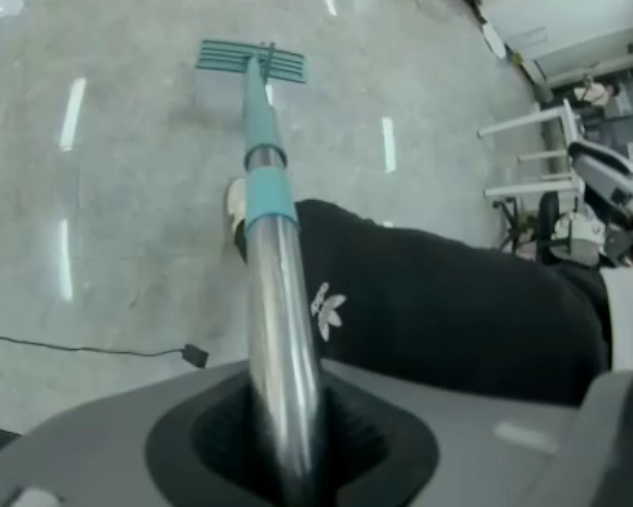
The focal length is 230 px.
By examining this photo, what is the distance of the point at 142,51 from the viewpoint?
51.5cm

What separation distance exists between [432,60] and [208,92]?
1.54 metres

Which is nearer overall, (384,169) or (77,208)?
(77,208)

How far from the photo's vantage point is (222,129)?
0.70 metres

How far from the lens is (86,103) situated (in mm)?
452

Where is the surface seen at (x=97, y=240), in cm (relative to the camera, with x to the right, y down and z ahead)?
(-68.3, -4.0, 53.2)

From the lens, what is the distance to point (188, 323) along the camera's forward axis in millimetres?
699

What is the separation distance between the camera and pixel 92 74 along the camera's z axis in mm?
441

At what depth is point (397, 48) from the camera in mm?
1099

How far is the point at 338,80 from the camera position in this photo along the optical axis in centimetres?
91.4

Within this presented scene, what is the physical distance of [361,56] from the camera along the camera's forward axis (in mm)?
974

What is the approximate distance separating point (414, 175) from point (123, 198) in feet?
4.24

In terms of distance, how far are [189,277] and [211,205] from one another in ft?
0.84

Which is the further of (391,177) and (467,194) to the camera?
(467,194)

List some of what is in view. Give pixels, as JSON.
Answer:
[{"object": "mop handle", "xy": [277, 294]}]

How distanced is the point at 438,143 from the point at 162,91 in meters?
1.44

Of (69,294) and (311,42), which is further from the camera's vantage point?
(311,42)

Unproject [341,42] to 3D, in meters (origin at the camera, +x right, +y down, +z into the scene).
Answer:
(0.166, -1.036, 0.912)
